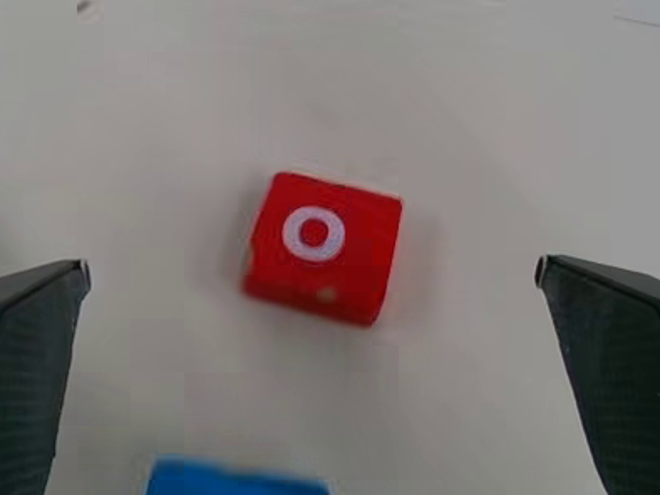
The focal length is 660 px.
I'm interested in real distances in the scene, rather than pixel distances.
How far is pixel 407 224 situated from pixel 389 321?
27 mm

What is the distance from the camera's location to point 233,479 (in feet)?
0.38

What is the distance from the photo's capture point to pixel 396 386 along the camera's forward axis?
14.5 centimetres

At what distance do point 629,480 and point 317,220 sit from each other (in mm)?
85

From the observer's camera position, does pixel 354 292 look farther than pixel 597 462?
Yes

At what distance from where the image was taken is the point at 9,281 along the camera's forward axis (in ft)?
0.28

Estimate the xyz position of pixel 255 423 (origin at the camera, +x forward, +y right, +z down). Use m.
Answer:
(0.137, -0.016, 0.036)

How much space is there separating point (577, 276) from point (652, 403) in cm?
2.3

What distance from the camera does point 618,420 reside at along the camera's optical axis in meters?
0.08

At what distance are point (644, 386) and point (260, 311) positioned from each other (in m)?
0.09

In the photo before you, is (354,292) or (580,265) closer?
(580,265)

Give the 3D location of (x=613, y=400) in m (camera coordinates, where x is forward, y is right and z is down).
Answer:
(0.086, 0.036, 0.019)

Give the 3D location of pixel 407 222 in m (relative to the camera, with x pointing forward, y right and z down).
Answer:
(0.166, 0.019, -0.006)

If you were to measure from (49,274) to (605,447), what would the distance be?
0.253 feet

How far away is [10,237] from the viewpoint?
154mm

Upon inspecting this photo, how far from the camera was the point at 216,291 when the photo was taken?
15.3 cm

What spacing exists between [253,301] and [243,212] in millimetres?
25

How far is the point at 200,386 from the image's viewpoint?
140 mm

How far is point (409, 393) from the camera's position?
144mm

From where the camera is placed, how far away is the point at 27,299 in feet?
0.25
